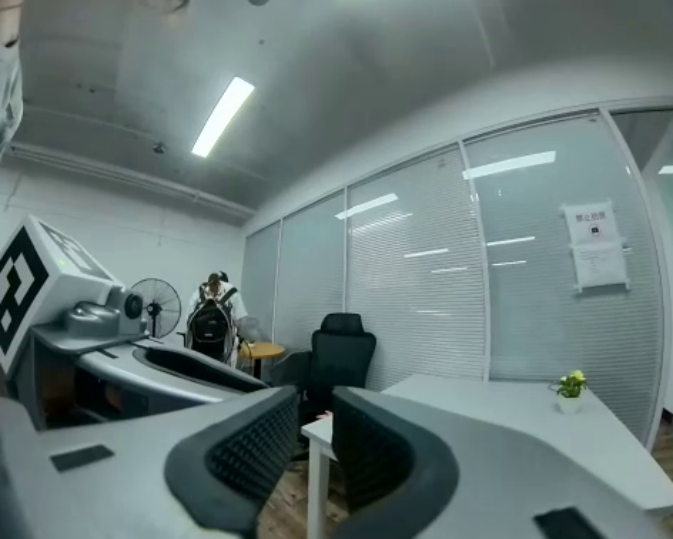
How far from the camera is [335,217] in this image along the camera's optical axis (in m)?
2.04

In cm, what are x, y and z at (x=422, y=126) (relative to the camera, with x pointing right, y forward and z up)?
(73.2, 156.9, 119.5)

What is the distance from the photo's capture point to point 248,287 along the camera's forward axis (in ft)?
9.54

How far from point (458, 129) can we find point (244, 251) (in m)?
3.11

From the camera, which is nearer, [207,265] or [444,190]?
[444,190]

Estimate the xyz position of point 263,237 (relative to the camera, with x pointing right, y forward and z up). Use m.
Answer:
(-1.019, 2.875, 0.453)

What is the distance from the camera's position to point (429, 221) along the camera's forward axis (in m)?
1.45

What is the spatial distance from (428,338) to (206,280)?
2.89 m

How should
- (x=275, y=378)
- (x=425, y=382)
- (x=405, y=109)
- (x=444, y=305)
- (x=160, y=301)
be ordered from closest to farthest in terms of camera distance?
(x=425, y=382)
(x=444, y=305)
(x=275, y=378)
(x=405, y=109)
(x=160, y=301)

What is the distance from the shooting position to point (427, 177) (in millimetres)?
1503

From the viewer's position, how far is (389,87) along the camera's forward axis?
1.78 metres

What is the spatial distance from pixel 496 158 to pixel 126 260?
393.4 cm

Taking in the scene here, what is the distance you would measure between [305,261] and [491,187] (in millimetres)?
1719

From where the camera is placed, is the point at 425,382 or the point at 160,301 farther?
the point at 160,301

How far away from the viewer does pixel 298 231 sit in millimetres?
2372

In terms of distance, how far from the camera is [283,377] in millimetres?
1481

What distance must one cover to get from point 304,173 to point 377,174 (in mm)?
1066

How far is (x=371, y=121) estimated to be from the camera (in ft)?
6.32

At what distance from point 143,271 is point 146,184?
3.703 feet

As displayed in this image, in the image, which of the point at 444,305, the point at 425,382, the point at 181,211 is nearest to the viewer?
the point at 425,382

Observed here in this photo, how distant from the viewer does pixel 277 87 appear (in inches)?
70.35

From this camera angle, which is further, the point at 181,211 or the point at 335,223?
the point at 181,211

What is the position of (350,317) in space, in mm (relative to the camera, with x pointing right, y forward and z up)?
(104, 1593, -359)
